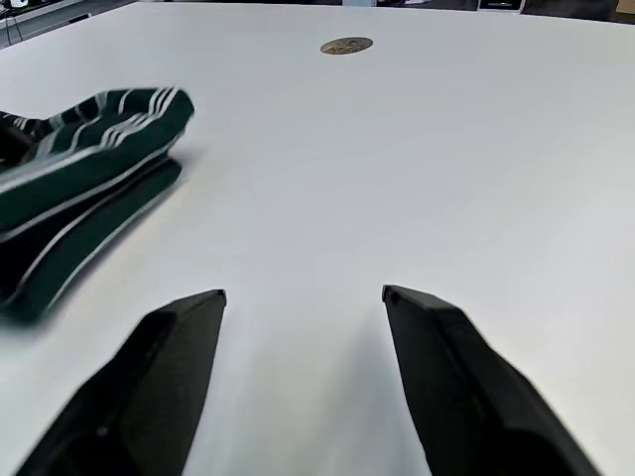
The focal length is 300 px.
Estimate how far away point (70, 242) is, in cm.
14.1
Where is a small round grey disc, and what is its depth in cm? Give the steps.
Pixel: (355, 44)
Opposite edges: (320, 48), (372, 43)
Span in the image = sqrt((372 - 320)^2 + (48 - 43)^2) = 52 px
Physical span: about 5.3 cm
Distance = focal length * physical span / span in the image = 300 * 5.3 / 52 = 30.6 cm
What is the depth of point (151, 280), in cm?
14.5
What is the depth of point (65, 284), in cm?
13.9
